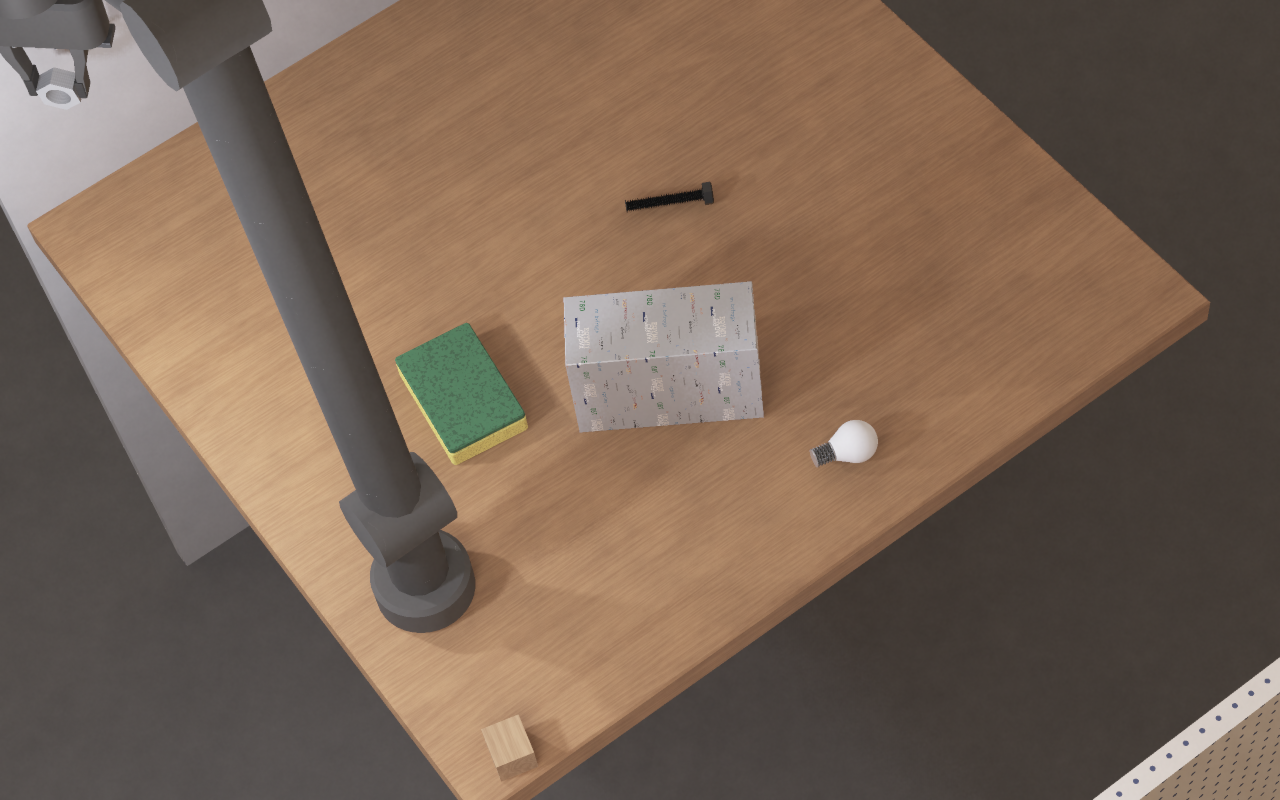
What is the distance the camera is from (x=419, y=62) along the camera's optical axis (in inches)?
92.36

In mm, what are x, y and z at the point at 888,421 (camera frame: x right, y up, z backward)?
(205, -18, -2094)

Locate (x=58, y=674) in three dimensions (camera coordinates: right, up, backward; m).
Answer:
(-0.633, -0.299, -2.761)

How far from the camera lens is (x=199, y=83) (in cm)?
153.8

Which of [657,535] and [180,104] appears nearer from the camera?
[657,535]

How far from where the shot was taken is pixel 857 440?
204.8 centimetres

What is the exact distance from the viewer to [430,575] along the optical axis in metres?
1.99

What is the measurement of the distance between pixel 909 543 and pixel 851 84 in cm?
64.9

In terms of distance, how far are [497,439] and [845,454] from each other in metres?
0.29

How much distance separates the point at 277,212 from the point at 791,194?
2.294 feet

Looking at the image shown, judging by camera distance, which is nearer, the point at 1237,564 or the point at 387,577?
the point at 387,577

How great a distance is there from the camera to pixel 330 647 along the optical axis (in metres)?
2.75

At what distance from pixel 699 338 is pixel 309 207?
1.511ft

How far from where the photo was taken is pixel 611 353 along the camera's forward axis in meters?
2.03

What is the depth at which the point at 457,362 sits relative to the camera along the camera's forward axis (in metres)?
2.13

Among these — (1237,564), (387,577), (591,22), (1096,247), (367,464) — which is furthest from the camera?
(1237,564)

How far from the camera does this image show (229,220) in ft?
7.44
